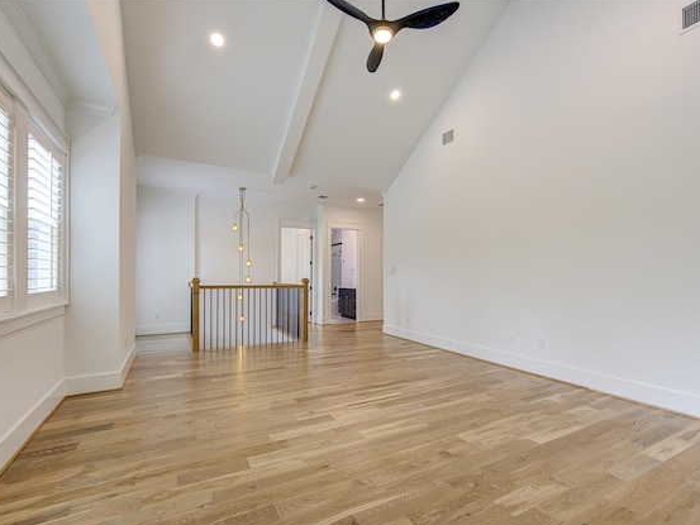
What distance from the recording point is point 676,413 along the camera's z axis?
9.16ft

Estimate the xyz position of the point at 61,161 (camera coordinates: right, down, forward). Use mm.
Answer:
(-2507, -879, 2935)

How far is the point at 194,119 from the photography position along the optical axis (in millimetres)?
4365

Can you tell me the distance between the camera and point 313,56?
12.7 ft

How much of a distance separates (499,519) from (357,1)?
4.53 metres

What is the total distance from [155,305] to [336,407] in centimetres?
539

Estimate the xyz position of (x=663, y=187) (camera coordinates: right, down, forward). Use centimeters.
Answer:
(268, -64, 291)

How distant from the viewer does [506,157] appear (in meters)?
4.22

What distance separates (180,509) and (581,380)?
365cm

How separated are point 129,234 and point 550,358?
5073 millimetres

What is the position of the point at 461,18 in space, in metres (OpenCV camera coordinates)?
(1.35, -2.96, 4.13)

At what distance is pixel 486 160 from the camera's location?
447 centimetres

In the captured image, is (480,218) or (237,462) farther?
(480,218)

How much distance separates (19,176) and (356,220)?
6.56 m

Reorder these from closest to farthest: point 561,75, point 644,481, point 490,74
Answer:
point 644,481 < point 561,75 < point 490,74

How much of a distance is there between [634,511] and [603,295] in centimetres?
217

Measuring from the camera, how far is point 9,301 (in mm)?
2070

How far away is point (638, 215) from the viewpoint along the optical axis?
307cm

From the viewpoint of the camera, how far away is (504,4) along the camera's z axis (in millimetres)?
4225

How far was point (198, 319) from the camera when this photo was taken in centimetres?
506

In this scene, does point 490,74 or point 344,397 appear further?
point 490,74

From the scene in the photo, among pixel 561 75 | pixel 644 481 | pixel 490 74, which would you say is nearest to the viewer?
pixel 644 481

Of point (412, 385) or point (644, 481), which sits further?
point (412, 385)
